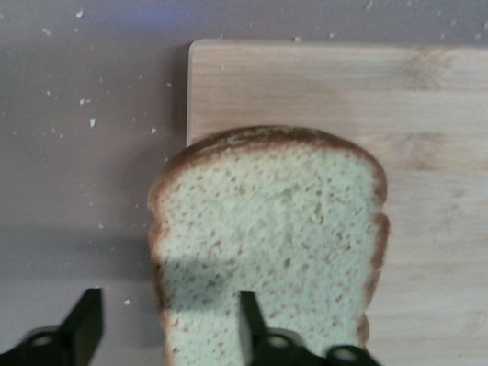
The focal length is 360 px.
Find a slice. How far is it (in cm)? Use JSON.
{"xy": [268, 211], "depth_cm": 15.1}
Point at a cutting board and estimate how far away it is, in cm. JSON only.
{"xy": [411, 103], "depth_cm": 15.2}
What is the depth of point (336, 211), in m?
0.152
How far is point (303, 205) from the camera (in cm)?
15.0
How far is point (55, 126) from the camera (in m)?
0.162
